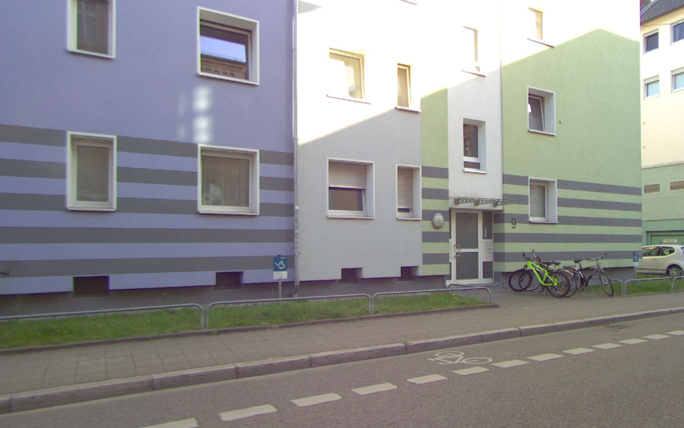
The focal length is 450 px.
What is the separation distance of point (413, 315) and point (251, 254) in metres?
3.70

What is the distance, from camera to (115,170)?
882cm

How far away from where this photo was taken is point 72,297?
855cm

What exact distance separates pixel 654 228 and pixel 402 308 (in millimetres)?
27476

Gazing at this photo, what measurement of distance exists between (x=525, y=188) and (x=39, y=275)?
1249cm

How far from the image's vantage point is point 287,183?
10.4 m

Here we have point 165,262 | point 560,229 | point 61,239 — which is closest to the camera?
point 61,239

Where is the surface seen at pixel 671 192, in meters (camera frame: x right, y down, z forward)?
(20.71, -1.34, 27.69)

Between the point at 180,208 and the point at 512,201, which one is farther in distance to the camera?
the point at 512,201

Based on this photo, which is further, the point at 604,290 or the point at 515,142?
the point at 515,142

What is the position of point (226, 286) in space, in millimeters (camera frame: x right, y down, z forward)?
(-2470, 1501, 9860)

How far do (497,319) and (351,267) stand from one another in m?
4.03

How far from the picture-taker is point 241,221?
9.84 meters

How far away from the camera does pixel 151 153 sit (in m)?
9.11

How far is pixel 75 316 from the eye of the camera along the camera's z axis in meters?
7.85

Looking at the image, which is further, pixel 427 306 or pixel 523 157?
pixel 523 157

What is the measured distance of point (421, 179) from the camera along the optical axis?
473 inches

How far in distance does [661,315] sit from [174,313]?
977 cm

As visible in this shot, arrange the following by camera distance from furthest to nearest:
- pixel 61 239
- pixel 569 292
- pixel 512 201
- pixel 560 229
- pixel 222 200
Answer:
pixel 560 229, pixel 512 201, pixel 569 292, pixel 222 200, pixel 61 239

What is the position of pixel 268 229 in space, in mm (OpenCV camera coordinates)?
(-1610, 340, 10098)

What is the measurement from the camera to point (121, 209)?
884 centimetres

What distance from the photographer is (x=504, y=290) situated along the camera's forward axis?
12.4 metres

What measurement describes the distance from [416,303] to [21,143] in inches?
312
